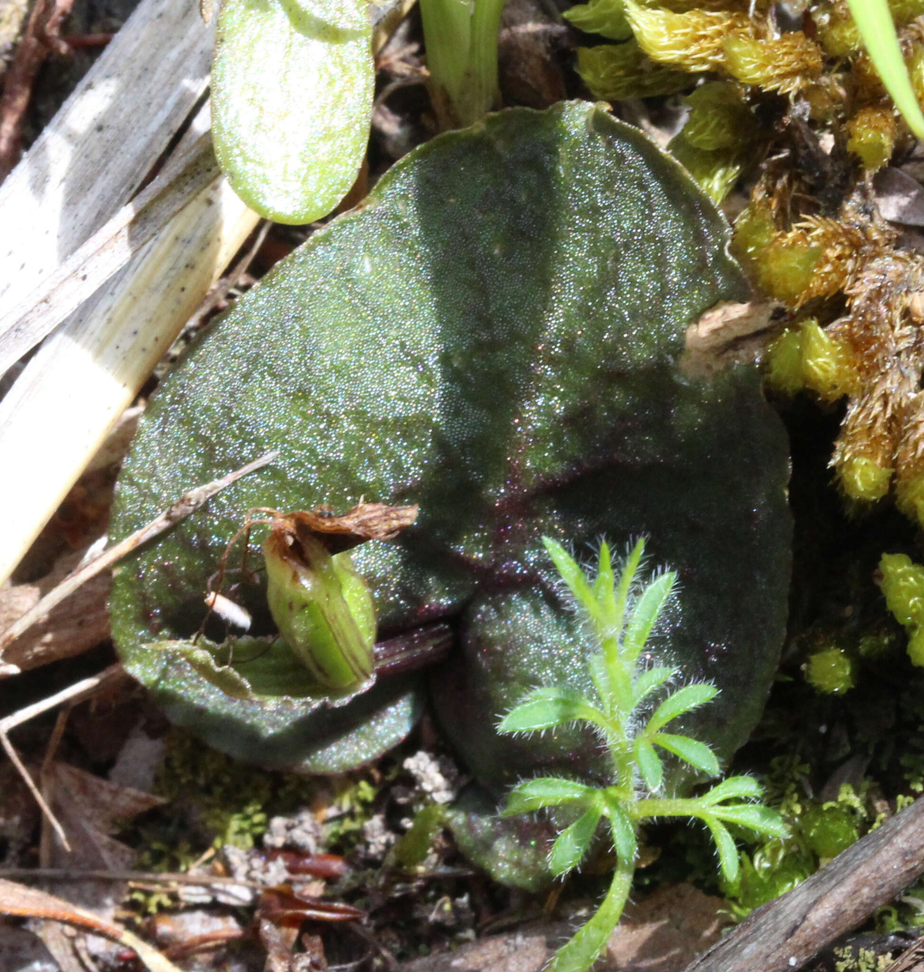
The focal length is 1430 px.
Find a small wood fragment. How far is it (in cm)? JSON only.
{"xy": [728, 336], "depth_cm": 5.4}
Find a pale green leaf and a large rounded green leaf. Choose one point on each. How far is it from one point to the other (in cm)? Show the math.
Pale green leaf: at (549, 711), depth ≈ 4.7 cm
Large rounded green leaf: at (482, 433), depth ≈ 5.4 cm
Difference across the image ≈ 1.0 cm
Depth difference = 5.4 - 4.7 = 0.7 cm
Total distance = sqrt(difference across the image^2 + depth difference^2) = sqrt(1.0^2 + 0.7^2) = 1.2 cm
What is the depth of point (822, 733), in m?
0.056
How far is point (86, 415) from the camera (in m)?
0.055
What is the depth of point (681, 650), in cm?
5.5
